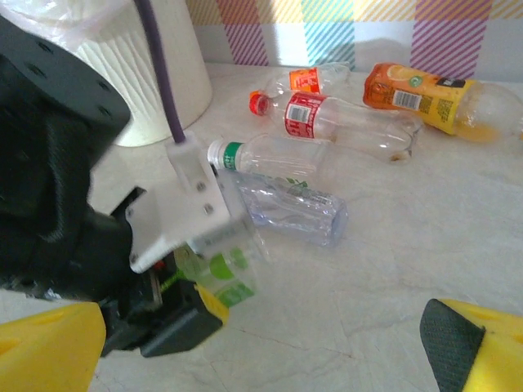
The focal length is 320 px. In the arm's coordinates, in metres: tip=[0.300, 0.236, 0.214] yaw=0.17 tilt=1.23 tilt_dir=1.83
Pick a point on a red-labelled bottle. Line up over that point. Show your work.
Red-labelled bottle: at (343, 122)
Spot straight below the gripper: below the image
Offset right in the image ~ 0.069 m
Offset up in the image ~ 0.303 m
Image right, in the arm's axes = (cos(yaw), sin(yaw)) = (cos(0.17), sin(0.17)) = (0.986, 0.169)
Image up, in the arm's axes = (-sin(yaw), cos(yaw)) = (-0.169, 0.986)
Move = offset right * image right + offset up * image up = 0.069 * (0.986, 0.169) + 0.303 * (-0.169, 0.986) = (0.017, 0.310) m
Target = tip + move = (0.300, 0.236) + (0.017, 0.310) = (0.317, 0.546) m
Length of the move = sqrt(0.017**2 + 0.310**2) = 0.310 m
Lined up before moving (within 0.02 m)? 0.310 >= 0.02, so no
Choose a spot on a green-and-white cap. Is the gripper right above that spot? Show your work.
Green-and-white cap: at (216, 153)
Spot straight below the gripper: below the image
Offset right in the image ~ -0.095 m
Offset up in the image ~ 0.291 m
Image right, in the arm's axes = (cos(yaw), sin(yaw)) = (cos(0.17), sin(0.17)) = (0.986, 0.169)
Image up, in the arm's axes = (-sin(yaw), cos(yaw)) = (-0.169, 0.986)
Move = offset right * image right + offset up * image up = -0.095 * (0.986, 0.169) + 0.291 * (-0.169, 0.986) = (-0.143, 0.271) m
Target = tip + move = (0.300, 0.236) + (-0.143, 0.271) = (0.157, 0.507) m
Length of the move = sqrt((-0.143)**2 + 0.271**2) = 0.306 m
Lined up (within 0.02 m)? 0.306 >= 0.02, so no
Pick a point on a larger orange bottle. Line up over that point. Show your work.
Larger orange bottle: at (433, 100)
Spot straight below the gripper: below the image
Offset right in the image ~ 0.173 m
Offset up in the image ~ 0.300 m
Image right, in the arm's axes = (cos(yaw), sin(yaw)) = (cos(0.17), sin(0.17)) = (0.986, 0.169)
Image up, in the arm's axes = (-sin(yaw), cos(yaw)) = (-0.169, 0.986)
Move = offset right * image right + offset up * image up = 0.173 * (0.986, 0.169) + 0.300 * (-0.169, 0.986) = (0.120, 0.325) m
Target = tip + move = (0.300, 0.236) + (0.120, 0.325) = (0.420, 0.561) m
Length of the move = sqrt(0.120**2 + 0.325**2) = 0.346 m
Lined up before moving (within 0.02 m)? 0.346 >= 0.02, so no
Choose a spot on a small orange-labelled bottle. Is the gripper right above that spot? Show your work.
Small orange-labelled bottle: at (315, 79)
Spot straight below the gripper: below the image
Offset right in the image ~ 0.048 m
Offset up in the image ~ 0.402 m
Image right, in the arm's axes = (cos(yaw), sin(yaw)) = (cos(0.17), sin(0.17)) = (0.986, 0.169)
Image up, in the arm's axes = (-sin(yaw), cos(yaw)) = (-0.169, 0.986)
Move = offset right * image right + offset up * image up = 0.048 * (0.986, 0.169) + 0.402 * (-0.169, 0.986) = (-0.021, 0.404) m
Target = tip + move = (0.300, 0.236) + (-0.021, 0.404) = (0.279, 0.640) m
Length of the move = sqrt((-0.021)**2 + 0.404**2) = 0.405 m
Lined up (within 0.02 m)? 0.405 >= 0.02, so no
